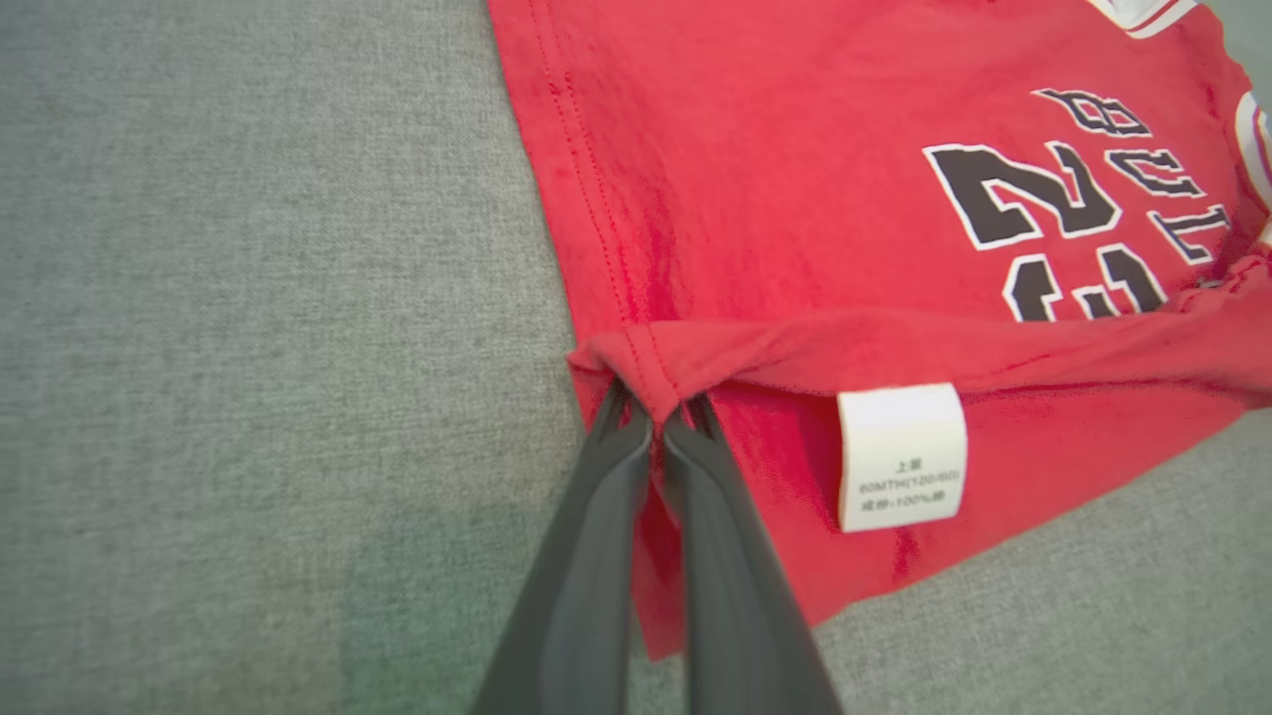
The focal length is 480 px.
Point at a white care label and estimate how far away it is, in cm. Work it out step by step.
Location: (902, 423)
Edges: (842, 462), (967, 450)
Span in the image = √((967 − 842)² + (462 − 450)²) = 126 px
True span ≈ 2.8 cm
Depth = focal length × true span ÷ span in the image = 480 × 2.8 ÷ 126 = 10.7 cm
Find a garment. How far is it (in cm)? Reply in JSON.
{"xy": [911, 192], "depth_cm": 16.6}
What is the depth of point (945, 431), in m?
0.10
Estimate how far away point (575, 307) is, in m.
0.12
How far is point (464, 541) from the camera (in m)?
0.10
